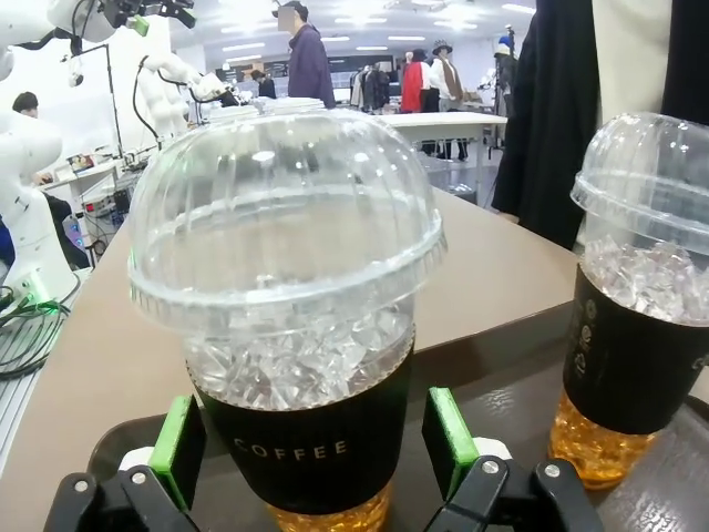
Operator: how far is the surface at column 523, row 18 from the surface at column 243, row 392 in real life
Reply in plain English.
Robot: That's roughly 711.9 centimeters.
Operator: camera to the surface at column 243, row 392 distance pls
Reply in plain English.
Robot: Roughly 8.7 centimeters.
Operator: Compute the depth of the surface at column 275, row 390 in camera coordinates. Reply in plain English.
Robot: Approximately 8.5 centimeters.
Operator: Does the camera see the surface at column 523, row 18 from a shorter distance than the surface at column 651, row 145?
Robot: No
